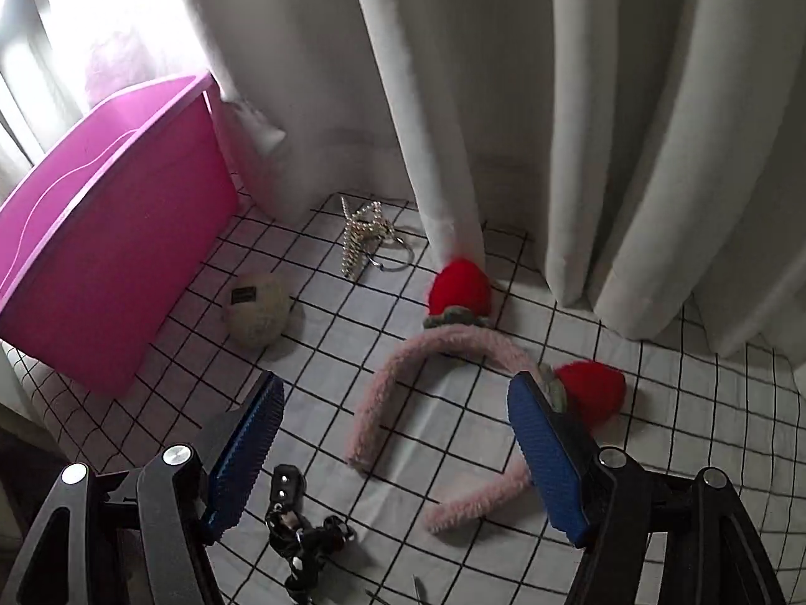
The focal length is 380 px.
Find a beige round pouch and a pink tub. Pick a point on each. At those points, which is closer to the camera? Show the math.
Beige round pouch: pixel (261, 315), depth ≈ 32.3 cm
Pink tub: pixel (102, 263), depth ≈ 26.7 cm
Compare the depths: 26.7 < 32.3
Closer to the camera: pink tub
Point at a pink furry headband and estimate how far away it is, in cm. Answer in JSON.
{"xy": [444, 399], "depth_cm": 29.8}
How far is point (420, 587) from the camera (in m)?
0.215
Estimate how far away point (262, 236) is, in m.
0.431
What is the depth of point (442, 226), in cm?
31.9
